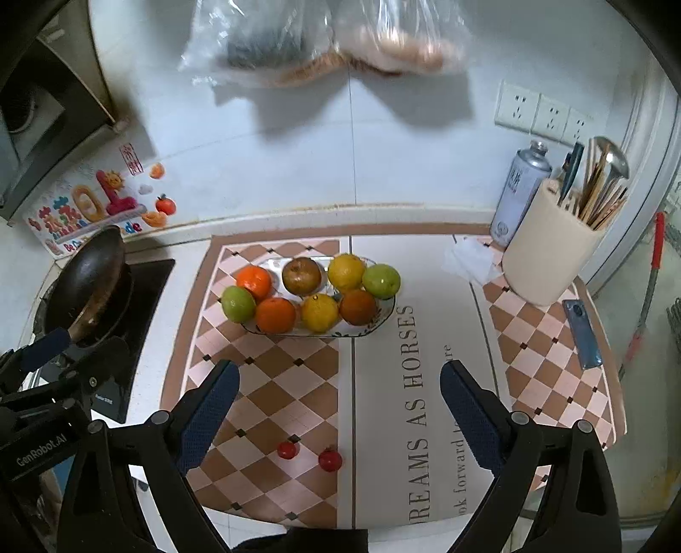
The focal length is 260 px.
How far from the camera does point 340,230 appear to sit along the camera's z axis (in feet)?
1.83

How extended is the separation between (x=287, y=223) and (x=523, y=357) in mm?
541

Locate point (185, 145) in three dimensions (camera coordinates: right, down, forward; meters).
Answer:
(-0.297, -0.279, 0.390)

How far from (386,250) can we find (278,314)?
254 mm

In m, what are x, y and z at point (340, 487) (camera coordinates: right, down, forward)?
(0.002, 0.267, 0.280)

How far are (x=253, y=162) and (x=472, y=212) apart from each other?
1.565 feet

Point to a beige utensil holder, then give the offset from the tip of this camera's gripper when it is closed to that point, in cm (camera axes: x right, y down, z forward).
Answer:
(552,250), offset (34.6, -9.9, 19.1)

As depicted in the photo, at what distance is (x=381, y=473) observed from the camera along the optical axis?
0.29 metres

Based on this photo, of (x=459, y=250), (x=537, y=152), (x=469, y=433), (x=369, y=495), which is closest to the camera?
(x=469, y=433)

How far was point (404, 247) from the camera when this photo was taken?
0.52m

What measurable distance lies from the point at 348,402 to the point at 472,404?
30.2 cm

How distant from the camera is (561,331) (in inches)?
14.64

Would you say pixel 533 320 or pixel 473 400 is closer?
pixel 473 400

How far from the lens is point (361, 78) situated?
0.32 meters

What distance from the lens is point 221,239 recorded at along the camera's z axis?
1.886ft

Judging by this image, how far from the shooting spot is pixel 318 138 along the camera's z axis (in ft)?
1.35

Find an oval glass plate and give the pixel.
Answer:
(384, 317)

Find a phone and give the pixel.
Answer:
(580,334)

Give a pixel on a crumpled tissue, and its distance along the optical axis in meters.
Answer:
(468, 257), 0.474 meters

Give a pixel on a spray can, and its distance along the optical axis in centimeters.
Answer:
(517, 194), 40.0 centimeters

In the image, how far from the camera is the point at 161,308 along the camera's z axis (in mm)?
472

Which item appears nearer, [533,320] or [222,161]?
[533,320]
